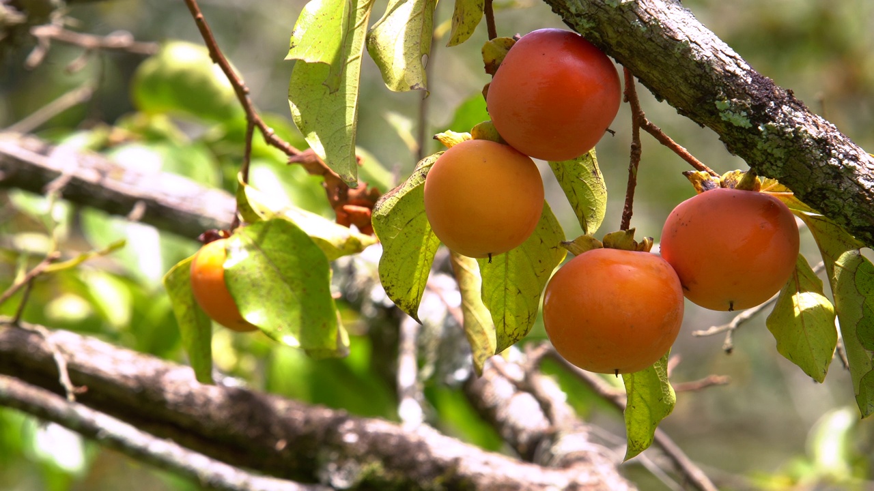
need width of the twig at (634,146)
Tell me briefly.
The twig at (634,146) is roughly 5 mm across.
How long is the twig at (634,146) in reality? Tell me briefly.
The true length of the twig at (634,146), not its pixel size, is 70 mm.
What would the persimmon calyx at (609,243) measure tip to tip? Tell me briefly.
Lengthwise, the persimmon calyx at (609,243) comes in at around 41 mm.
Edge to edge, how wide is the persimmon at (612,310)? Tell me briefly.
The real width of the persimmon at (612,310) is roughly 58 mm.
